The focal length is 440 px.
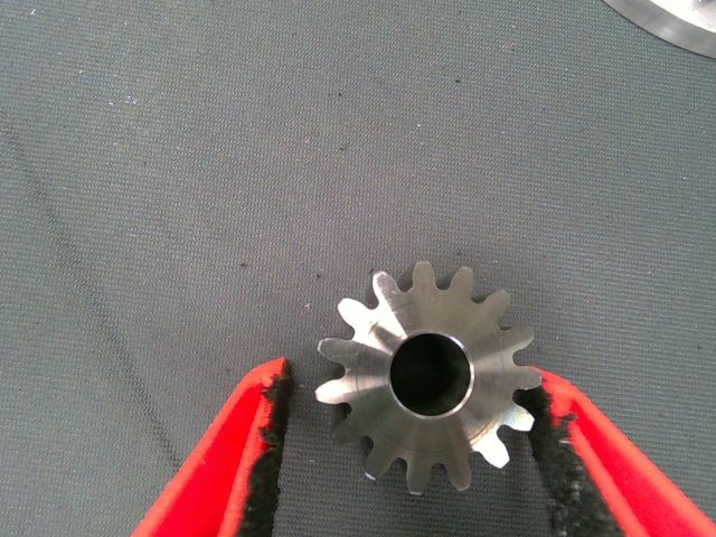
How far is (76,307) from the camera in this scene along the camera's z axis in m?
0.10

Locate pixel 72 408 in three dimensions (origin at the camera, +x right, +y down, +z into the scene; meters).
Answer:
(-0.068, 0.031, 0.099)

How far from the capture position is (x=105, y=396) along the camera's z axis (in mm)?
100

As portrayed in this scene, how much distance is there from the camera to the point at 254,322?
10.4 cm

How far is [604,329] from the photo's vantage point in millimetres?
109

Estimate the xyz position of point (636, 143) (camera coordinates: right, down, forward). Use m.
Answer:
(0.072, -0.035, 0.115)

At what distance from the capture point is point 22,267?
0.10m

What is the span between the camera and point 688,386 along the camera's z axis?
109 millimetres

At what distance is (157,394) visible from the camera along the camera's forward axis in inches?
3.98

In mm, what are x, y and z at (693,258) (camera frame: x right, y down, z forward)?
(86, -4, 113)

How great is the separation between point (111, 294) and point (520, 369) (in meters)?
0.09

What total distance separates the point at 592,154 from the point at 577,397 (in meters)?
0.07

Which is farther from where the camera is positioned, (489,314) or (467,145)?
(467,145)

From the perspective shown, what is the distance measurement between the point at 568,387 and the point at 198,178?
9.5 cm

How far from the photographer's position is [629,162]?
0.12 m

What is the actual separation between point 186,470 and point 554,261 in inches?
3.67

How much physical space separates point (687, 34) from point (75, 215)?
165 millimetres

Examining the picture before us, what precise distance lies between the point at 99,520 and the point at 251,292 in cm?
6.1

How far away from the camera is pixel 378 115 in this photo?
4.40 inches

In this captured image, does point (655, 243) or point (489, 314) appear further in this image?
point (655, 243)
